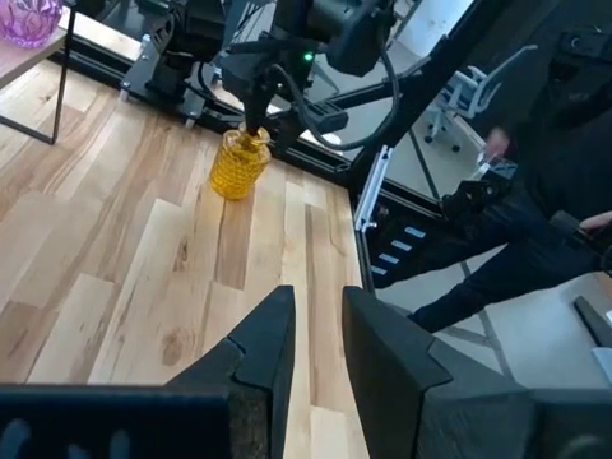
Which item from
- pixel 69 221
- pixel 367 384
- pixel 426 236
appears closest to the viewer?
pixel 367 384

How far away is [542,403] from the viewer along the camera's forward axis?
0.038m

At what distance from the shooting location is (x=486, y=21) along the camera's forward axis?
1.910 feet

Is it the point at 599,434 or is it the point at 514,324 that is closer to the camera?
the point at 599,434

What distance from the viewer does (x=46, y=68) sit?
0.586m

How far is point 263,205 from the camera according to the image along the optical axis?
0.627m

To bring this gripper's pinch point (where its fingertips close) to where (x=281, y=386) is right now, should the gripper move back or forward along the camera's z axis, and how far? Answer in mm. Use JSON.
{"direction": "back", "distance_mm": 46}

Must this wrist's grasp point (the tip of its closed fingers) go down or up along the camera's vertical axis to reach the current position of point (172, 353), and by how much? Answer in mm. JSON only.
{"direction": "down", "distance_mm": 103}

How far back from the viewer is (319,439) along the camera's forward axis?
16.50 inches

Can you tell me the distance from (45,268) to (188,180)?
0.236m

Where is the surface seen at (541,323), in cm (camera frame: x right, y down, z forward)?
(136.3, 54.5, 244.8)

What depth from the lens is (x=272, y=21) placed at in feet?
1.475

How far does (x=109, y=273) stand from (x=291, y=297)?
15.18 inches

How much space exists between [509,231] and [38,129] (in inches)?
31.93

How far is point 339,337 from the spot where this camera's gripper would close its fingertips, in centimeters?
43.5

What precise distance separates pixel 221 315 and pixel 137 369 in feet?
0.363

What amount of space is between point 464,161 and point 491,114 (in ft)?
1.668

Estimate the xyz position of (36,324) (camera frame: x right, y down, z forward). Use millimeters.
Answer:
(-240, 84, 352)

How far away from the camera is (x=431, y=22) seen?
5.169 metres

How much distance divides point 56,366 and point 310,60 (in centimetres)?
38.9

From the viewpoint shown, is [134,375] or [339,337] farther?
[339,337]

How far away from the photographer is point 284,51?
440 millimetres

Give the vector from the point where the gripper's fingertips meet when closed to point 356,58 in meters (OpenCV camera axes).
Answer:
(0.043, -0.183, 0.287)

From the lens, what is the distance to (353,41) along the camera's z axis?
1.261 feet

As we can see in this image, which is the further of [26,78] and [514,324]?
[514,324]

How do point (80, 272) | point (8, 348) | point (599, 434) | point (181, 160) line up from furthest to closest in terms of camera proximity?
point (181, 160)
point (80, 272)
point (8, 348)
point (599, 434)

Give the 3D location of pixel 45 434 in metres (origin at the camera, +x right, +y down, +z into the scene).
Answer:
(-0.022, 0.017, 0.034)
